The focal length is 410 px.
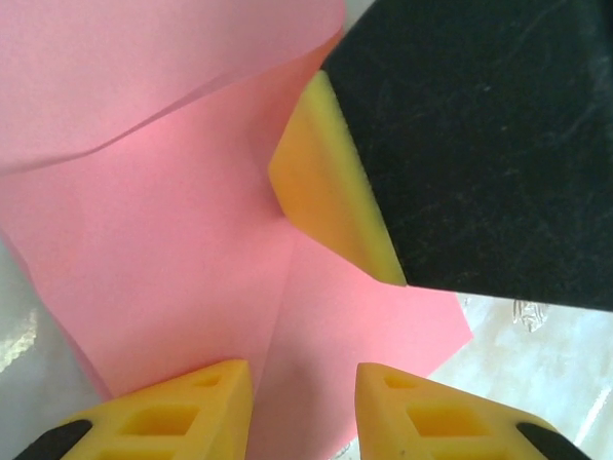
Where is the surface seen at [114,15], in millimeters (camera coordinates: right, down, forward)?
(-43, -48, 89)

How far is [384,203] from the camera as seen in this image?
61 mm

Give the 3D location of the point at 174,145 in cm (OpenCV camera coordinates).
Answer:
(-3.1, -2.0, 9.3)

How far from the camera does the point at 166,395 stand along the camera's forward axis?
72mm

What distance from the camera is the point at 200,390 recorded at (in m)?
0.07

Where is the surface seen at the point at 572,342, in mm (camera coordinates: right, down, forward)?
(97, 41, 147)

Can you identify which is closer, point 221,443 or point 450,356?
point 221,443

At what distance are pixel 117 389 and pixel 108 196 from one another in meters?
0.04

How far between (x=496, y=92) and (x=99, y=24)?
84 millimetres

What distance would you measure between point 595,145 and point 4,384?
0.344 ft

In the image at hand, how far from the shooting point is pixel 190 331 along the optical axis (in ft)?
0.30

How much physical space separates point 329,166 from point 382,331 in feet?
0.21

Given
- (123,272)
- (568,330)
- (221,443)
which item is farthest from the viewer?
(568,330)

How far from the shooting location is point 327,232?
0.08m

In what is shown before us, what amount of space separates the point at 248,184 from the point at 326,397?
5.9 centimetres

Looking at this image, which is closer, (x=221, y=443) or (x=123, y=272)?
(x=221, y=443)

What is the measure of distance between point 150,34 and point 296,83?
37mm

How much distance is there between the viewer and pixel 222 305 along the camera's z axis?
0.10 metres

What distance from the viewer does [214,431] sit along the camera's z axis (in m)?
0.06

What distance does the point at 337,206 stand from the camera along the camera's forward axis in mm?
69

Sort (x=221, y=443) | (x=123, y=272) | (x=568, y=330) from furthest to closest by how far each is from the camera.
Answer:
(x=568, y=330), (x=123, y=272), (x=221, y=443)

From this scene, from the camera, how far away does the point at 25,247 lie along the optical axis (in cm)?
8.0

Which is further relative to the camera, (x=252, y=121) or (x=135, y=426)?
(x=252, y=121)
